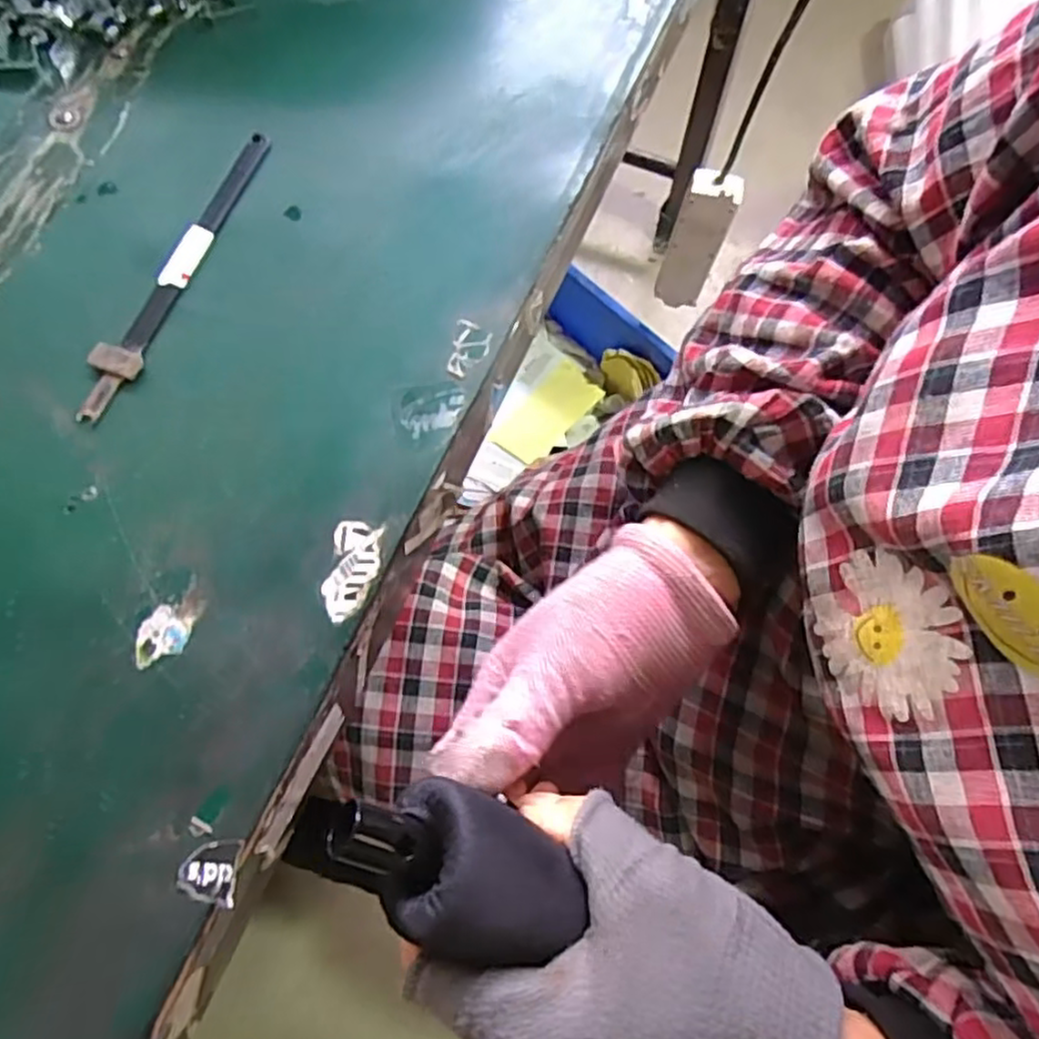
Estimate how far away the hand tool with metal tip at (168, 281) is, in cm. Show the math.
Edge pixels: (267, 155), (78, 409)
True size ≈ 15.5 cm
Size in the image = √((267 − 78)² + (409 − 155)²) = 317 px
Focal length ≈ 700 px
Distance from the camera = focal length × true size ÷ size in the image = 700 × 15.5 ÷ 317 = 34.2 cm
